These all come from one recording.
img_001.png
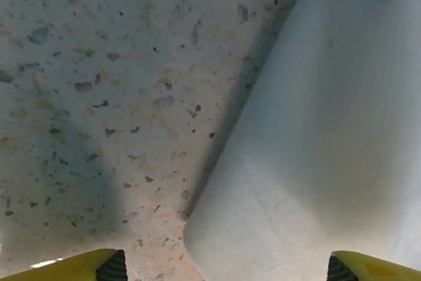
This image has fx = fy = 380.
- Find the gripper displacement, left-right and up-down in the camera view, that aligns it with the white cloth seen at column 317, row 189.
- 2.9 centimeters to the right and 0.3 centimeters up
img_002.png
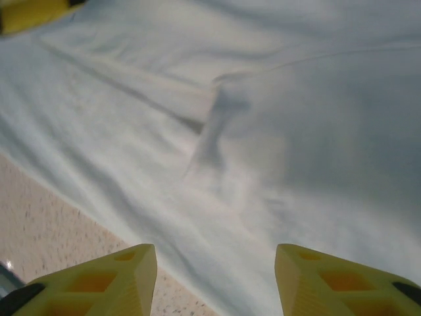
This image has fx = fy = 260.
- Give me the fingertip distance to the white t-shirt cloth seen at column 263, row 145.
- Around 10.5 centimeters
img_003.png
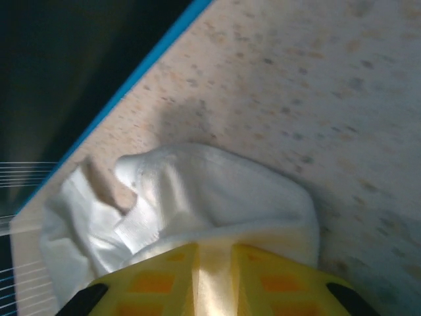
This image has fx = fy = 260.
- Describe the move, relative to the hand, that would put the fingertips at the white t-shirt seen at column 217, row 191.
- 0.1 centimeters to the right, 2.0 centimeters up and 1.2 centimeters forward
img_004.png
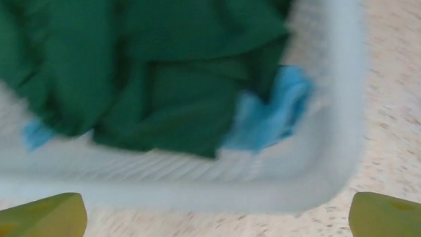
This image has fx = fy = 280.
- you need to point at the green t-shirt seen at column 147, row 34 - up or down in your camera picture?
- Up
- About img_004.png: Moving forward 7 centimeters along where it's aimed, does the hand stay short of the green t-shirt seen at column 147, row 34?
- Yes
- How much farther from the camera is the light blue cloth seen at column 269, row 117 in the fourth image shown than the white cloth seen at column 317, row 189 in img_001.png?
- 5.8 centimeters
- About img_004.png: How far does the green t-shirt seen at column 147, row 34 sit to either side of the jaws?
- 5.0 centimeters to the left
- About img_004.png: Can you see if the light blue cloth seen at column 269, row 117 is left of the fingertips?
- No
